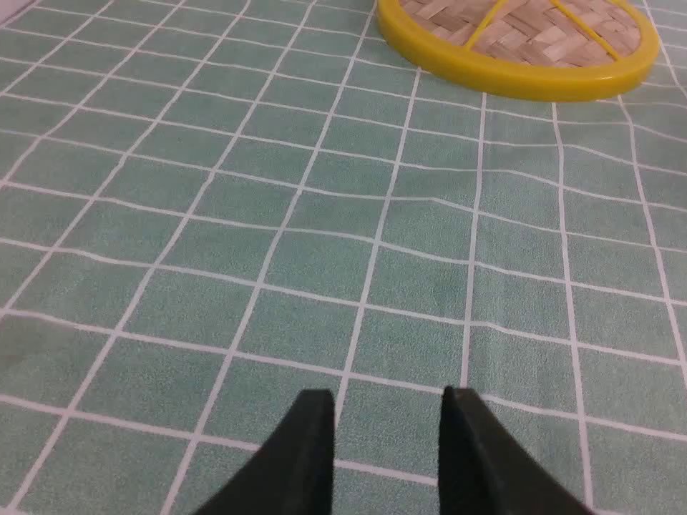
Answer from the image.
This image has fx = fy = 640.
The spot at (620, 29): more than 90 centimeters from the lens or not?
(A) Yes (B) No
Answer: (B)
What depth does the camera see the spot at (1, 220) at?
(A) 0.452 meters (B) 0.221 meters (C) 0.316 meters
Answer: (C)
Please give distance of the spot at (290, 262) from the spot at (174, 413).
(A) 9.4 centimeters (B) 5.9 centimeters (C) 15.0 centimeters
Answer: (A)
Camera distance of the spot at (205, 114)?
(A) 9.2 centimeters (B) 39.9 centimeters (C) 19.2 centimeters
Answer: (B)
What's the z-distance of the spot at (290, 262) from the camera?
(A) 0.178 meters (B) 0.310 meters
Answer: (B)
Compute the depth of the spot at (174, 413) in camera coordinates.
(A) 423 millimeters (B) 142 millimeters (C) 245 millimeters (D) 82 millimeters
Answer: (C)
